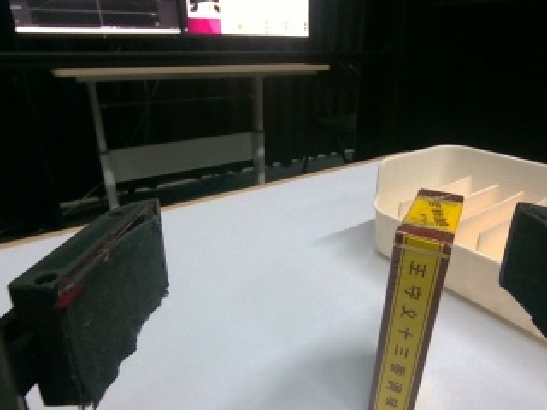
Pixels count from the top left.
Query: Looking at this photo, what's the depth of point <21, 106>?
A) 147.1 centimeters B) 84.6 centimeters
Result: A)
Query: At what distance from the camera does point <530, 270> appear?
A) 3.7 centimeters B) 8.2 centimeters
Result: B)
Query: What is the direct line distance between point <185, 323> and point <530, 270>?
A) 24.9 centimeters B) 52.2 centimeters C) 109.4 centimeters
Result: A)
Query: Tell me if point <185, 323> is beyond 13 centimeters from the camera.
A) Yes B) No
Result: A)
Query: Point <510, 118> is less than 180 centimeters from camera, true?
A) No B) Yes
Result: B)
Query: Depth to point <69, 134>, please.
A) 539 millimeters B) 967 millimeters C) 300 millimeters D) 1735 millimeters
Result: D)
